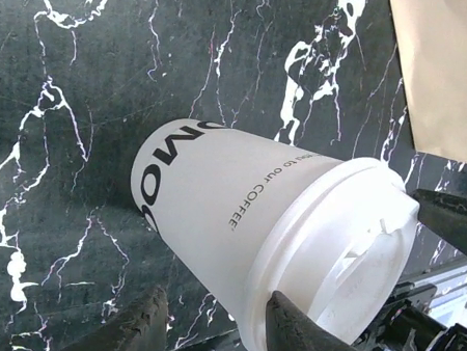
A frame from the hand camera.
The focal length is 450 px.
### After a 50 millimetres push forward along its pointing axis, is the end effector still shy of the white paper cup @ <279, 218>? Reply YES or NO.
NO.

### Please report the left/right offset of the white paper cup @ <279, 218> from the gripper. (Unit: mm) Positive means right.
22

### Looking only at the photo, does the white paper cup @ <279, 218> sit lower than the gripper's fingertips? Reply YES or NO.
NO.

